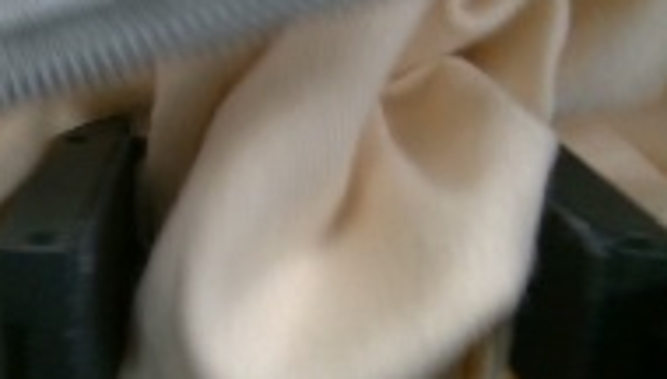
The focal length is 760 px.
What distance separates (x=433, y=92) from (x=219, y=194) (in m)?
0.03

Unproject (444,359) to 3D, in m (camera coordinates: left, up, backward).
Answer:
(-0.011, -0.017, -0.080)

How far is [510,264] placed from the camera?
80 millimetres

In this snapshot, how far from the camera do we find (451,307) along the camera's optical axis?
7.8 cm

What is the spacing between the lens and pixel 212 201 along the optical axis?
0.07m

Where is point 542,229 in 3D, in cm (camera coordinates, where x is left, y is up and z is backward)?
(-2.1, -0.4, -8.4)

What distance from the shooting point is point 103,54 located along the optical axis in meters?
0.07

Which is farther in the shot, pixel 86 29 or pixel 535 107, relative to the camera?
pixel 535 107

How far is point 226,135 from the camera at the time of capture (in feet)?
0.25

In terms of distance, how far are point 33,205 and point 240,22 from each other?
2.8 centimetres

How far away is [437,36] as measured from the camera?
92 millimetres

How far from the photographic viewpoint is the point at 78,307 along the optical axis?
0.223 feet

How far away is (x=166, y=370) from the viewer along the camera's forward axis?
2.91 inches

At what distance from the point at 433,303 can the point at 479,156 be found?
0.02m

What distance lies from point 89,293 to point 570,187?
52mm

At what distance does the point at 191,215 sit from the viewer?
0.242 ft

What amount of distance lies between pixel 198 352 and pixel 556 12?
6.1 cm

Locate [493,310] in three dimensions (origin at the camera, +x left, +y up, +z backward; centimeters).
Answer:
(-1.6, -1.2, -8.0)
